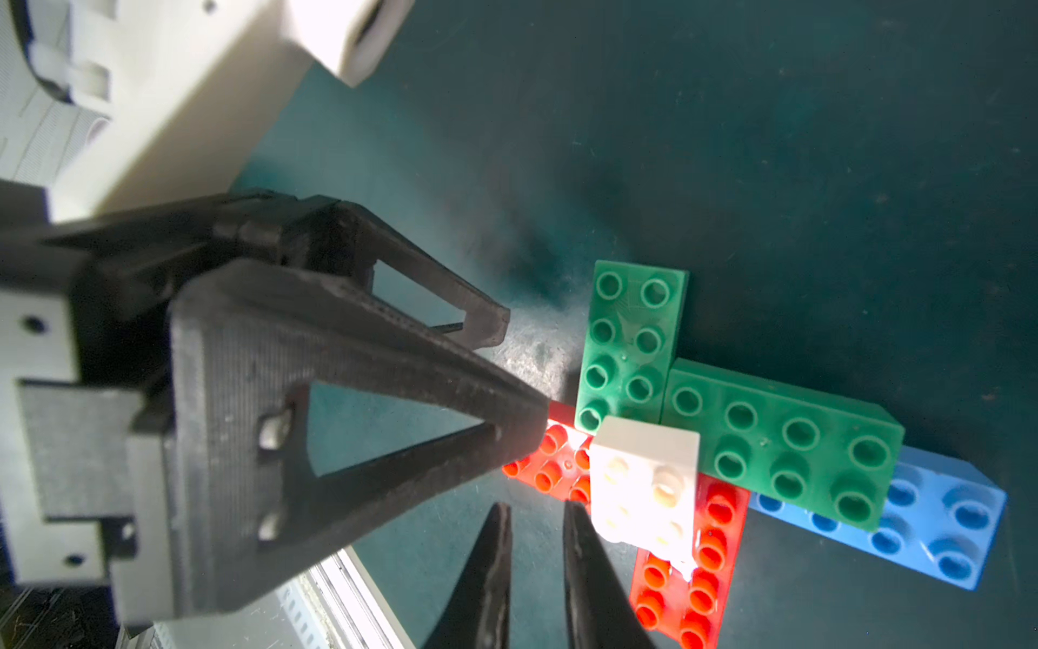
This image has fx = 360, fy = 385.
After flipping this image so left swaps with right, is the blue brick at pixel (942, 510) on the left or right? left
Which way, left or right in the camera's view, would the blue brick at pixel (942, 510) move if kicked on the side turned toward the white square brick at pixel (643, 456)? right
